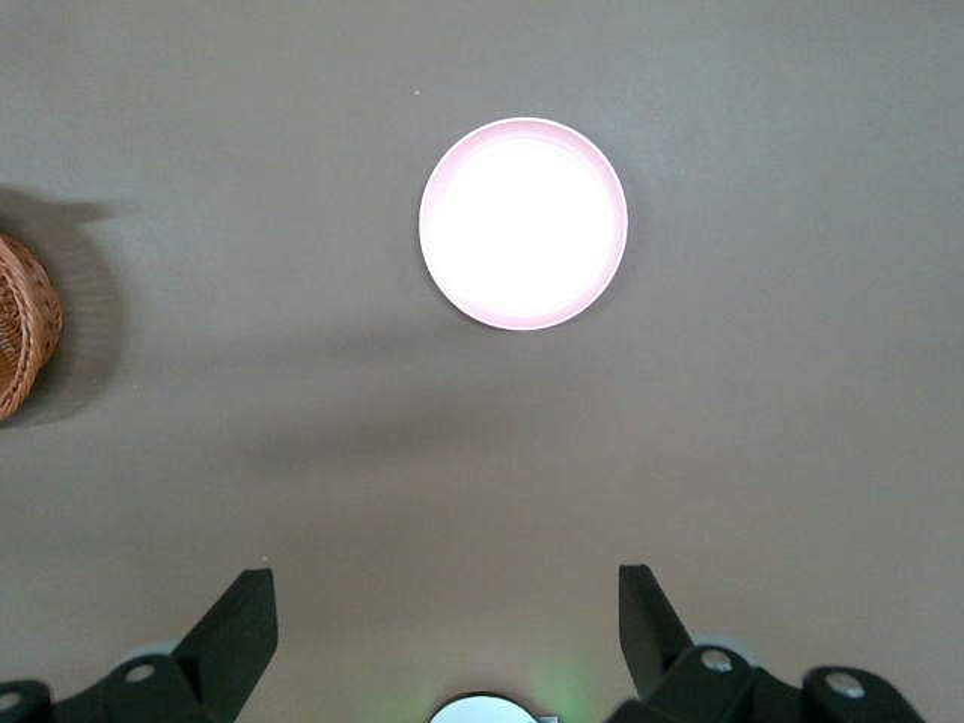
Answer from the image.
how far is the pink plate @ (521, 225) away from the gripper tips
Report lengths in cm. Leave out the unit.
44.3
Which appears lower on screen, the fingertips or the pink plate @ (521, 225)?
the fingertips
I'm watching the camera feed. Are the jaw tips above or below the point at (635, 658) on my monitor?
above
